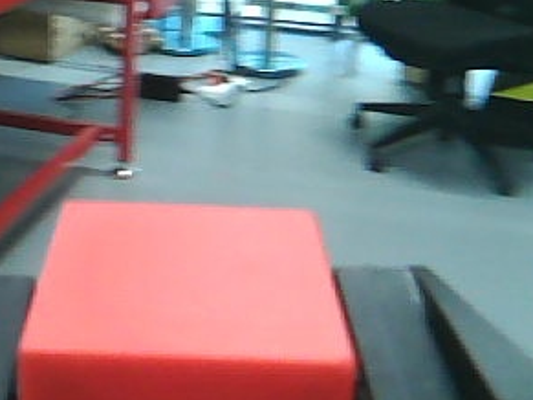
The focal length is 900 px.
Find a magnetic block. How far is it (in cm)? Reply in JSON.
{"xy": [185, 356], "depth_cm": 8.4}
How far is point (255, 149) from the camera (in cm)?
289.2
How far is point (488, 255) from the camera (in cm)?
225.9
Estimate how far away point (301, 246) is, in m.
0.103
